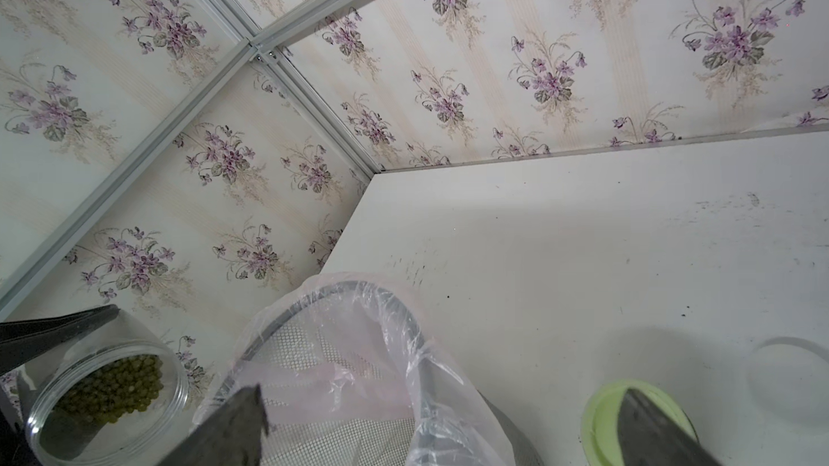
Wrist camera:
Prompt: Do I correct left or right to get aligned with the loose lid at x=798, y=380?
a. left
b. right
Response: b

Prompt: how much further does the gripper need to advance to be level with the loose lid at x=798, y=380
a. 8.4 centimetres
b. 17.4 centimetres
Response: b

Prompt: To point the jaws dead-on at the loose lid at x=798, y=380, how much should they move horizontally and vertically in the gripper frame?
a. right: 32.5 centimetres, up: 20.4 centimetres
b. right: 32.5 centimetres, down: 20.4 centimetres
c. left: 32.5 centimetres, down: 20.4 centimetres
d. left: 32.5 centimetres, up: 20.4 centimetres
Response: b

